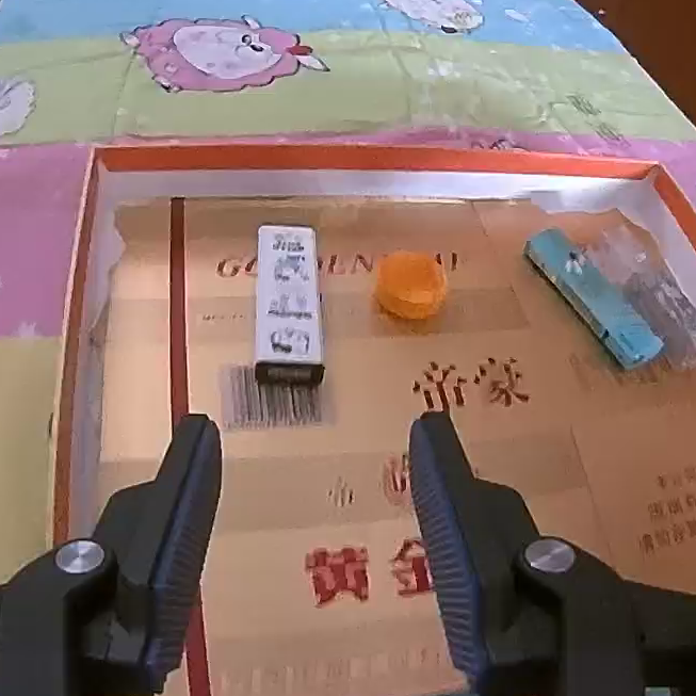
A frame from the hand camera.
**In a horizontally flipped copy of this photo, which side of the orange cap seen at <413, 282> would the teal lighter be on: right or left? Return JSON.**
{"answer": "left"}

**For someone standing behind the camera and facing the same way, is the orange cap seen at <413, 282> to their left or right of the teal lighter? Return JSON.**
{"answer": "left"}

**Looking at this photo's reflection in a mirror, which side of the picture is the orange-rimmed shallow box seen at <82, 286> on, left or right? Return JSON.**
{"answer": "right"}

**If the camera had to face away from the orange-rimmed shallow box seen at <82, 286>, which way would it rotate, right or left? Return JSON.**
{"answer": "right"}

